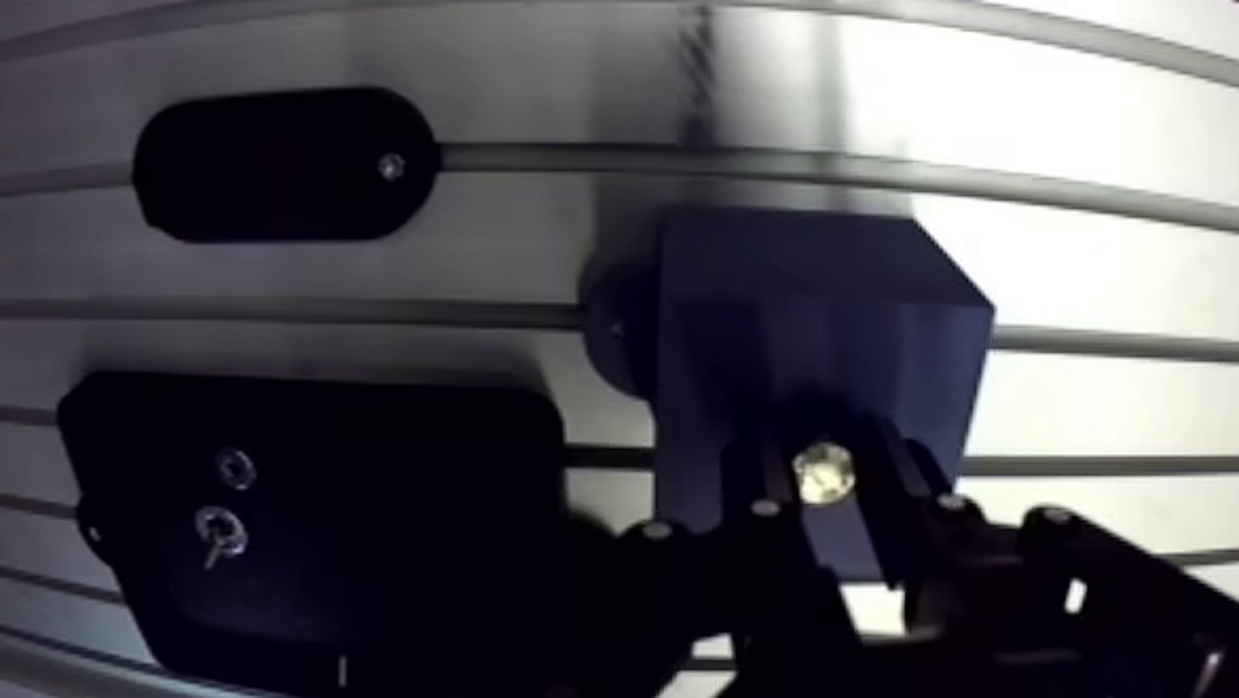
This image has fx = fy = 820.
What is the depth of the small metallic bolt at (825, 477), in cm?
18.1
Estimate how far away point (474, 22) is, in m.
0.204
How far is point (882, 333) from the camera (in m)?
0.172
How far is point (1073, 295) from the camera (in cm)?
24.2
